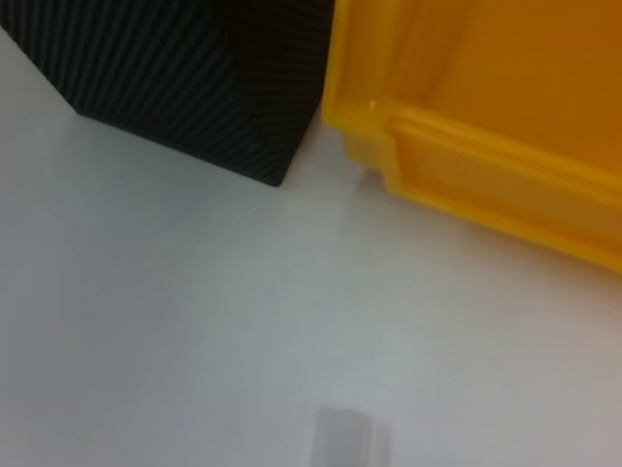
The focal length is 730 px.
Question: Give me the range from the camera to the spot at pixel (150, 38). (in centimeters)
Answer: 16

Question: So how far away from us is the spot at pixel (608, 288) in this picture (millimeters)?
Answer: 204

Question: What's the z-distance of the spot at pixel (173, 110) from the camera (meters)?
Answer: 0.20

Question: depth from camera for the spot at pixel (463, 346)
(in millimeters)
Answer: 203

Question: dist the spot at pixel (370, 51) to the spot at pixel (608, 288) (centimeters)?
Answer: 10

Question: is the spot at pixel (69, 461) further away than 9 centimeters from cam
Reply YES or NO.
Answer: YES

